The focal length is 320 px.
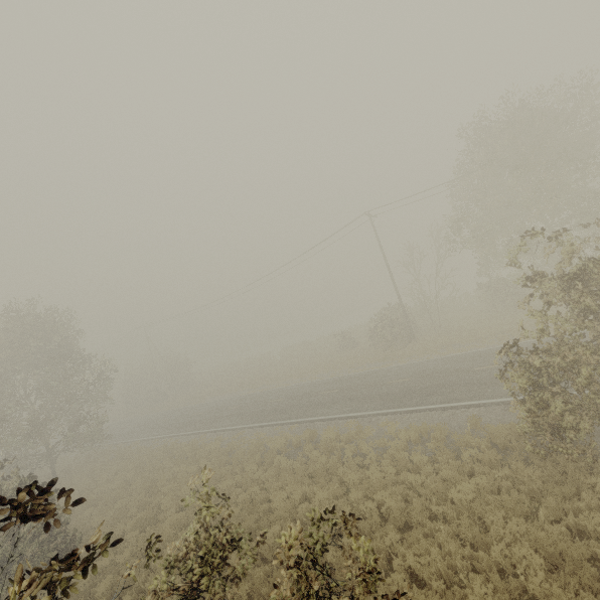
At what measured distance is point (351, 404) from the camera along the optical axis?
18581 mm

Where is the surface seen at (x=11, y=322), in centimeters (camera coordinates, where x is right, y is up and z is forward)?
(-2001, -161, 2212)

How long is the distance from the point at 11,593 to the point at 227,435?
21058 millimetres

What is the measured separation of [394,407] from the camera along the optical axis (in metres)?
16.2

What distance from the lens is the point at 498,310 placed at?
93.3 feet

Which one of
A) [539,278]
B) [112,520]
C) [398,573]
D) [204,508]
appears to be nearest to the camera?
[204,508]

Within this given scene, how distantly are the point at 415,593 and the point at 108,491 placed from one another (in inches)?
778

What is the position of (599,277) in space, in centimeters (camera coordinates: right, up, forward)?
(752, 56, 818)

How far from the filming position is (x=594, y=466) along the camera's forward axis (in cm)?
856

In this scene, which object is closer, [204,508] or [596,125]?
[204,508]

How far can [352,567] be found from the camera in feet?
27.3

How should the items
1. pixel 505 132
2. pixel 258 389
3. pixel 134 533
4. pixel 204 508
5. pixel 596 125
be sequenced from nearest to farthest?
pixel 204 508, pixel 134 533, pixel 505 132, pixel 596 125, pixel 258 389

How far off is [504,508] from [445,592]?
8.42 feet

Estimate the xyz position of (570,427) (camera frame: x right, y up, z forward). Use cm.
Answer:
(693, -328, 841)

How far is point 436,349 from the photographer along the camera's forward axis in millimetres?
23646

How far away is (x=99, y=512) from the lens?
16.1 m

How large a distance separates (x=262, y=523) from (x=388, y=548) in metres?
4.80

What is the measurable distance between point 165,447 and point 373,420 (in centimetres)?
1510

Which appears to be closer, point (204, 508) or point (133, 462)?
point (204, 508)

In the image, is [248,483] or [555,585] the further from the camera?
[248,483]

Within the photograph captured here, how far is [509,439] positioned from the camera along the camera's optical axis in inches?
420
